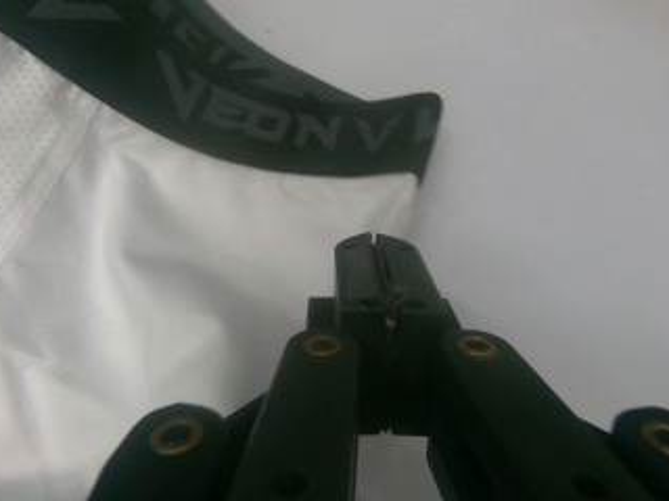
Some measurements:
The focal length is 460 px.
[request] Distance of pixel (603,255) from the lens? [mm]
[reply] 157 millimeters
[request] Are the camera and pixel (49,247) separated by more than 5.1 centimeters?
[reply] yes
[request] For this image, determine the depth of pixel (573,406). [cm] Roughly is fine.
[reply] 13 centimeters
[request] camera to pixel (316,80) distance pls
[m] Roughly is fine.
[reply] 0.17 meters
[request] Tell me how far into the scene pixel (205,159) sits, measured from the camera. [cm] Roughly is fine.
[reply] 14 centimeters
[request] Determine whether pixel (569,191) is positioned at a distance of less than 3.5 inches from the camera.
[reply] no
